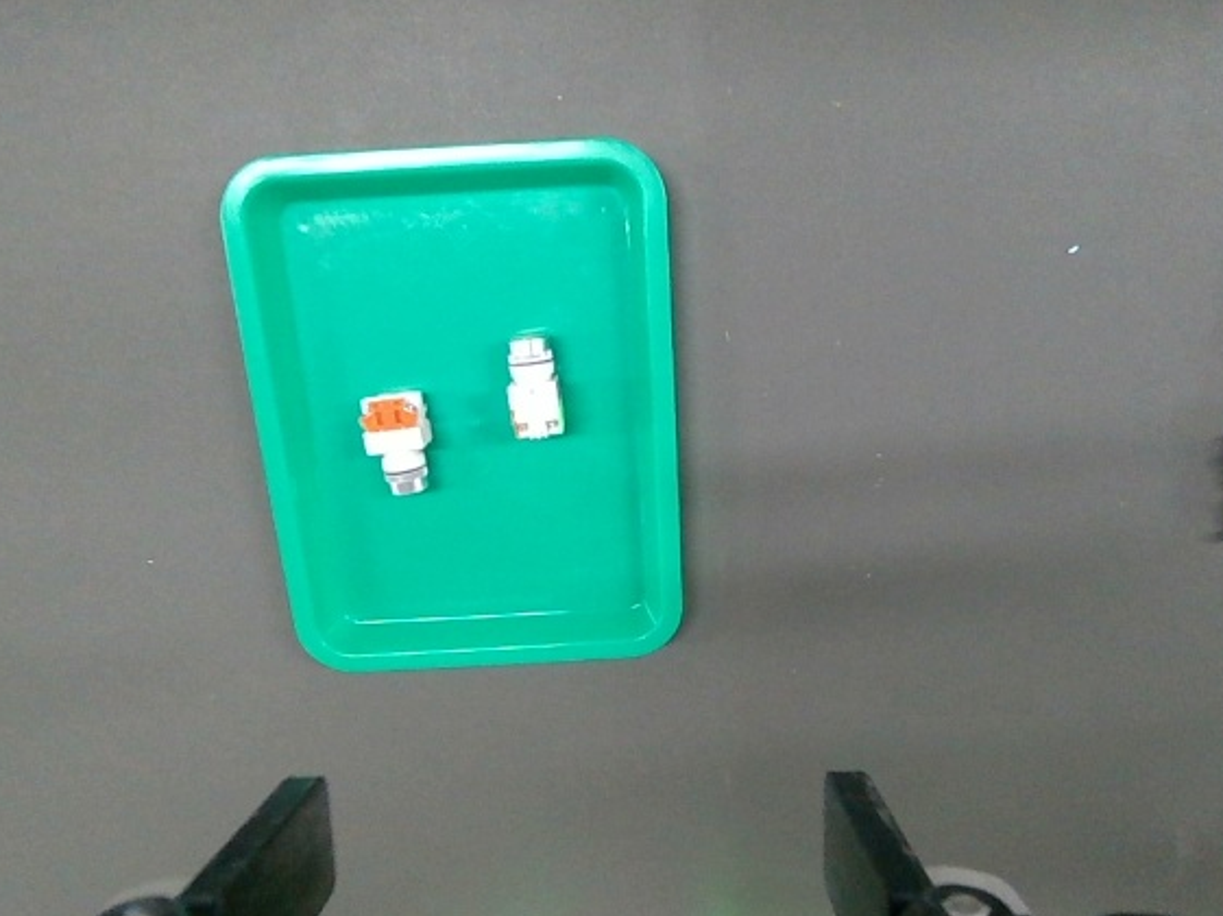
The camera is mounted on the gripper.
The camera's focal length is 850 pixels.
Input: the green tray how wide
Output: Approx. 0.263 meters.
